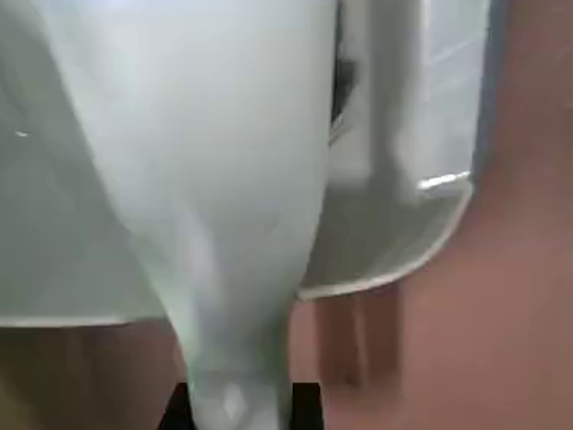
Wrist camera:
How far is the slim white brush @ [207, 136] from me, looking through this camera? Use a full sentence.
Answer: The slim white brush @ [207, 136] has a depth from the camera of 10.2 centimetres.
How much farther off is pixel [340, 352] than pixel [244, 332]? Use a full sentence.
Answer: Pixel [340, 352] sits deeper in the scene than pixel [244, 332], by 8.3 centimetres.
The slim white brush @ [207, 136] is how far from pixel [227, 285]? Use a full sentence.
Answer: Taking depth into account, pixel [227, 285] and the slim white brush @ [207, 136] are 3.3 centimetres apart.
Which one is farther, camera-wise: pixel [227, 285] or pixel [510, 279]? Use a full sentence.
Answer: Checking pixel [227, 285] against pixel [510, 279], the farther from the camera turns out to be pixel [510, 279].
